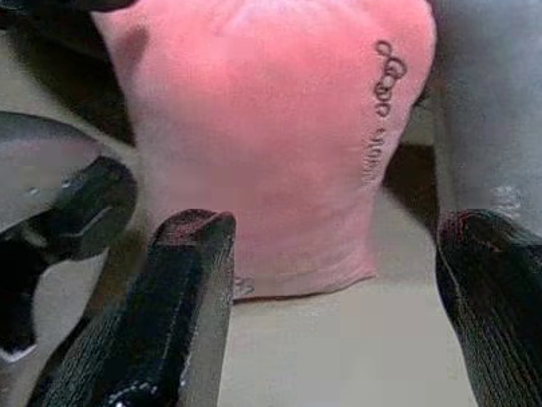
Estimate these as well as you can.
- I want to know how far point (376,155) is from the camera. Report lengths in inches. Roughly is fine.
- Roughly 19 in.
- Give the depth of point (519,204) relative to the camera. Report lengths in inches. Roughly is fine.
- Depth: 22 in.
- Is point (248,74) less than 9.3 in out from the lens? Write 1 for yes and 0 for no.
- 0
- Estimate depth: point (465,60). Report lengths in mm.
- I'd estimate 447 mm.
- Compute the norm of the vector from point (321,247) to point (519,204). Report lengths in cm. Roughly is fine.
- Roughly 21 cm in a straight line.
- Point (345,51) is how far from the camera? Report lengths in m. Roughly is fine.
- About 0.41 m from the camera.
